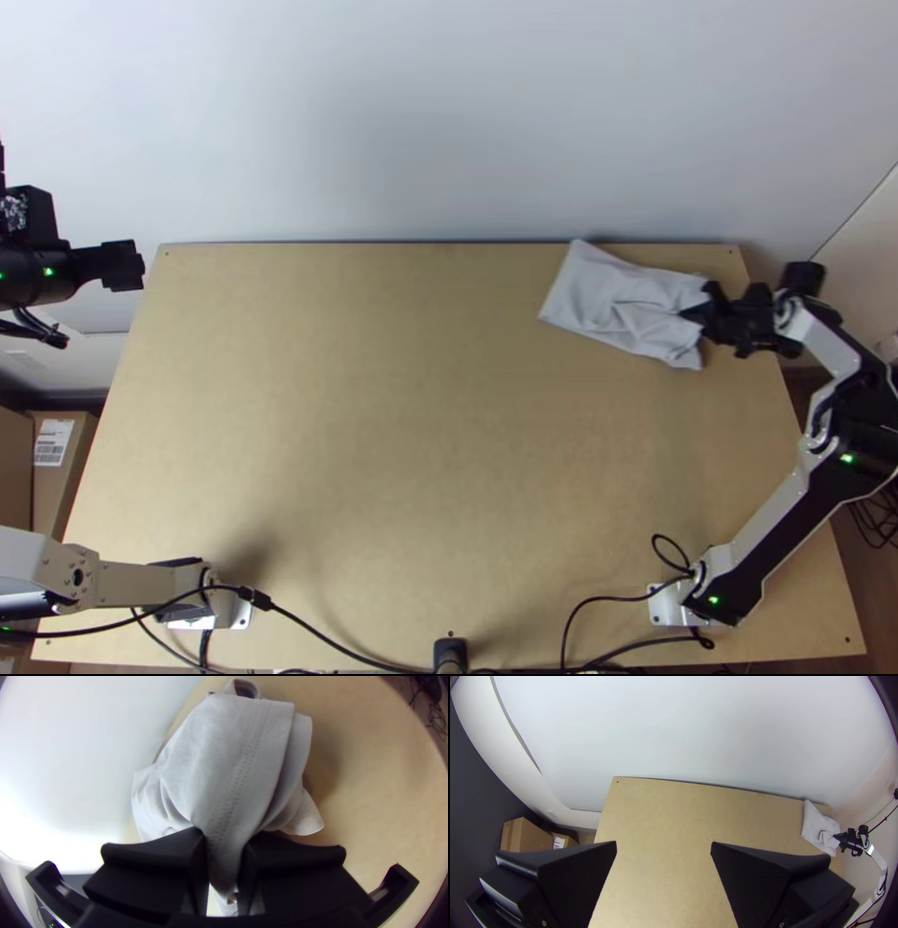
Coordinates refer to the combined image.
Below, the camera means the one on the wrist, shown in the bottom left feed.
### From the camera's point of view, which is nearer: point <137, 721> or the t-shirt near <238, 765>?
The t-shirt near <238, 765>.

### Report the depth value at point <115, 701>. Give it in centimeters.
Approximately 19.8 cm.

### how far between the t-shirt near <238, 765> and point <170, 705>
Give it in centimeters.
Approximately 24.9 cm.

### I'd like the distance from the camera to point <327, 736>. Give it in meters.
Approximately 0.096 m.

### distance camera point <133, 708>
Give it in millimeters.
Approximately 226 mm.

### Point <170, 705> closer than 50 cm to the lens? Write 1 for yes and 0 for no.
1

